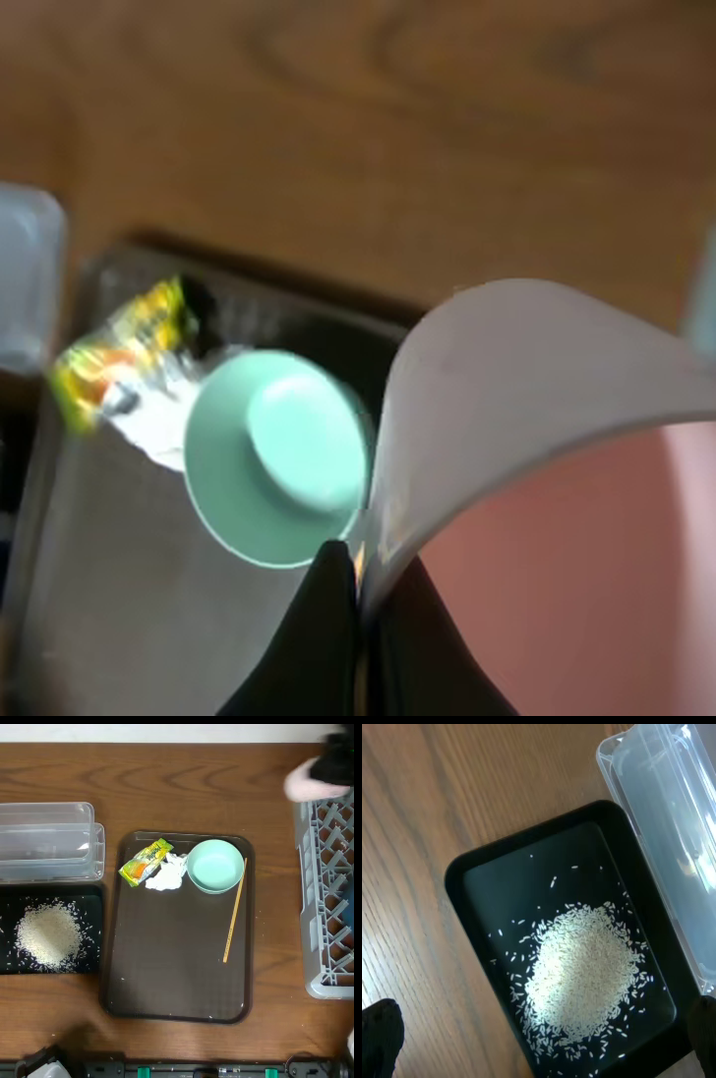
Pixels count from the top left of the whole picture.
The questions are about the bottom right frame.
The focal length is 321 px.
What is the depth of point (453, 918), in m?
0.299
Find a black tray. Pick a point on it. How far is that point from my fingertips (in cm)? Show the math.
Where the fingertips would meet: pixel (540, 1015), depth ≈ 9.5 cm
Black tray: pixel (472, 880), depth ≈ 30.4 cm
Ahead = object depth − fingertip depth = 30.4 − 9.5 = 20.9 cm
Right of the fingertips ≈ -6.7 cm
Down from the fingertips ≈ -5.4 cm
Total distance = √(ahead² + right² + down²) = √(20.9² + (-6.7)² + (-5.4)²) = 22.6 cm
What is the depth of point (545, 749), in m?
0.328
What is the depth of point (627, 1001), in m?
0.345
